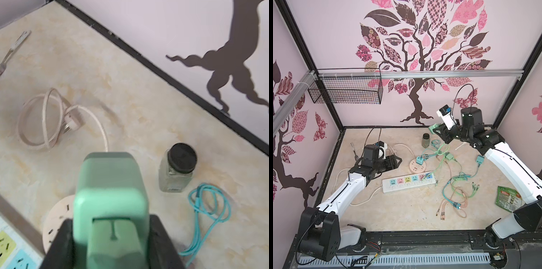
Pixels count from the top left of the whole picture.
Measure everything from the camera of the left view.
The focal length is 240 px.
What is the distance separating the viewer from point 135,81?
57.9cm

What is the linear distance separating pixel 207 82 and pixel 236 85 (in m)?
0.064

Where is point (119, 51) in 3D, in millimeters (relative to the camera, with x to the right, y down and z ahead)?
(-41, -211, 621)

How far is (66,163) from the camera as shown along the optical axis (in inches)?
18.63

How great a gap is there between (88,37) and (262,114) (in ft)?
1.499

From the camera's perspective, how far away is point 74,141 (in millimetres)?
495

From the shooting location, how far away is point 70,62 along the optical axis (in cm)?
58.7

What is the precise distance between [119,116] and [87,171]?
0.438 meters

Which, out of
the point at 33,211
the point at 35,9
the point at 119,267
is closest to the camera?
the point at 119,267

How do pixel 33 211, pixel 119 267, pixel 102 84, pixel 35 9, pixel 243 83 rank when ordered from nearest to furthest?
pixel 119 267 < pixel 33 211 < pixel 243 83 < pixel 102 84 < pixel 35 9

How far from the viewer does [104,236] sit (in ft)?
0.252

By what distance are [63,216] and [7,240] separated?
0.285 ft

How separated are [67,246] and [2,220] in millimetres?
375

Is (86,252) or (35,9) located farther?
(35,9)

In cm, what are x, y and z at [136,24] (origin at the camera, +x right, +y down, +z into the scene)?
(0.3, -27.0, 59.7)

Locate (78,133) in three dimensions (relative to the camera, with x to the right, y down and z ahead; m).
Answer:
(-0.119, -0.004, 0.503)

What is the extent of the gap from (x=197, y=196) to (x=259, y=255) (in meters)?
0.118

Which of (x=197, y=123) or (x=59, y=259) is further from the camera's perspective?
(x=197, y=123)

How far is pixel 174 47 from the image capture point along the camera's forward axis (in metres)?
0.566

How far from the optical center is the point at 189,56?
1.827 ft

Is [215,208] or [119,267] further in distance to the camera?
[215,208]

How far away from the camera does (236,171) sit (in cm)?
50.3

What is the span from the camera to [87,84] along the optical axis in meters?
0.563
